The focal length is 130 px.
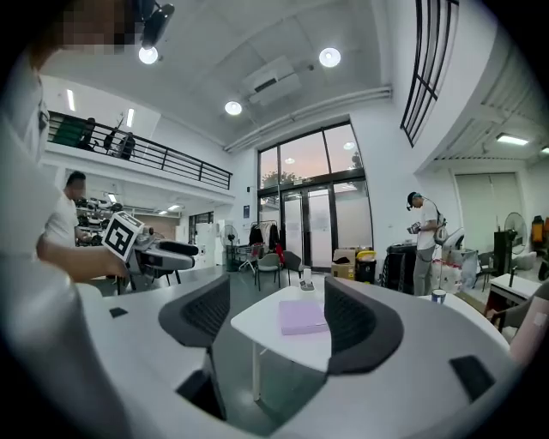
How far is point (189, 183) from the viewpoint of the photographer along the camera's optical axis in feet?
11.359

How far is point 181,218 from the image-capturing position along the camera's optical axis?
7336 mm

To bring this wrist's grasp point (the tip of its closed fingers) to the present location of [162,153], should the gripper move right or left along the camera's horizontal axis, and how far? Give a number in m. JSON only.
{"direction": "left", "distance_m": 3.262}

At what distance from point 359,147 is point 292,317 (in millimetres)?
3908

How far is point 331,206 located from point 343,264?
161.0 cm

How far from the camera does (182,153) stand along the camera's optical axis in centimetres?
336.3

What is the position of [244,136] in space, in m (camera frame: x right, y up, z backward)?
(-1.169, 2.912, -4.406)

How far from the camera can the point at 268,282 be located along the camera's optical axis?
2773 millimetres

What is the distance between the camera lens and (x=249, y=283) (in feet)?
9.028

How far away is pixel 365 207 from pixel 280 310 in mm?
3368

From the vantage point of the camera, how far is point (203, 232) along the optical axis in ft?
19.028

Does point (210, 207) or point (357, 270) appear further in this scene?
point (210, 207)

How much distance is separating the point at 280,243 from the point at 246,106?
473.5cm

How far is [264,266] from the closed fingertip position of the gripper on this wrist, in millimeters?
2610

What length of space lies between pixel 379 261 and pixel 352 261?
2.413 feet

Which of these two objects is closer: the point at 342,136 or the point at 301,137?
the point at 342,136

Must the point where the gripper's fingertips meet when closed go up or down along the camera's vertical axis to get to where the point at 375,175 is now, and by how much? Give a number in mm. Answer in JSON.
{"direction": "up", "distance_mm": 994}

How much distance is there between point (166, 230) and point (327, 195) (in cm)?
863.3

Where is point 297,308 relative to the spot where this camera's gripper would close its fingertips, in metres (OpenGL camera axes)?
(0.120, -0.429, -0.467)

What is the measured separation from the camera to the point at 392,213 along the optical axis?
2.355m

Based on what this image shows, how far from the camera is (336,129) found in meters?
3.479

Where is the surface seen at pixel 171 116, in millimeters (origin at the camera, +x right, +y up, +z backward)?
(-3332, 3167, -2919)

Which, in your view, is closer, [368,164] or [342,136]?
[368,164]

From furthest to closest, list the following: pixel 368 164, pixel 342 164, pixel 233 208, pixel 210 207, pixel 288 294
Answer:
pixel 210 207 → pixel 233 208 → pixel 342 164 → pixel 368 164 → pixel 288 294

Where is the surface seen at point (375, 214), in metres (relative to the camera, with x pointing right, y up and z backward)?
(2.337, -0.018, -2.597)

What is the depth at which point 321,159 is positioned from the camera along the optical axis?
12.082 feet

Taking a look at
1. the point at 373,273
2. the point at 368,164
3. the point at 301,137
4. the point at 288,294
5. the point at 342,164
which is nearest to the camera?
the point at 288,294
